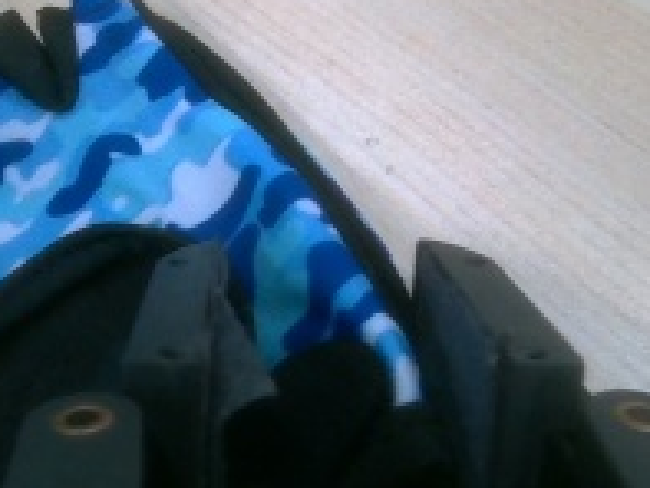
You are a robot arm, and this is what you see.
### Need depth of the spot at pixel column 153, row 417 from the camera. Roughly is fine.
0.07 metres

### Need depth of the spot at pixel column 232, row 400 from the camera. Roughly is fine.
0.08 metres

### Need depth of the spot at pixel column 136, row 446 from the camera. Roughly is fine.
0.06 metres

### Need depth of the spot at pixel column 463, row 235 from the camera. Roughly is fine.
0.12 metres

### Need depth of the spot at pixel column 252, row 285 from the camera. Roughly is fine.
0.10 metres

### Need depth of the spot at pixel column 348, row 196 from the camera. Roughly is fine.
0.12 metres

